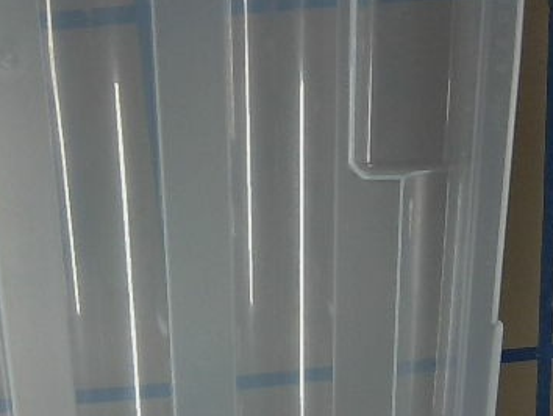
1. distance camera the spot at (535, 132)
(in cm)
Estimated at 44.7 cm.
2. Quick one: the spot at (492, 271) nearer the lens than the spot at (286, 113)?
Yes
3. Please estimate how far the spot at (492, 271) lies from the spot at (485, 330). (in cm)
2.3 cm
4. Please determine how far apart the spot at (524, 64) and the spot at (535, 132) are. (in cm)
I'd say 4.2 cm.
